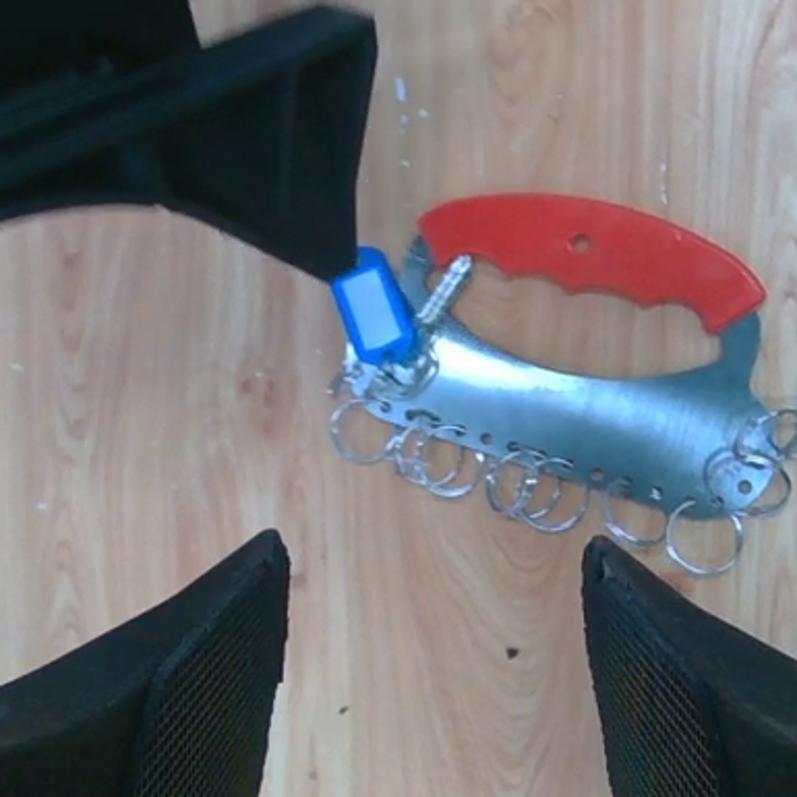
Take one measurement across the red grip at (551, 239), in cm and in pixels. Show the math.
Real span ≈ 11.4 cm
Edges: (433, 210), (764, 293)
Span in pixels = √((764 - 433)² + (293 - 210)²) = 341 px
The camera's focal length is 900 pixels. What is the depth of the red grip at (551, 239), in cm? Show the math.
Depth = focal length × real span / span in pixels = 900 × 11.4 / 341 = 30.1 cm
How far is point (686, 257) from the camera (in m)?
0.276
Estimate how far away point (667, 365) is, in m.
0.282
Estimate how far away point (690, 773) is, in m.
0.084
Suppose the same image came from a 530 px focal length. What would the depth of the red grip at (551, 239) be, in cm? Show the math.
Depth = focal length × real span / span in pixels = 530 × 11.4 / 341 = 17.7 cm
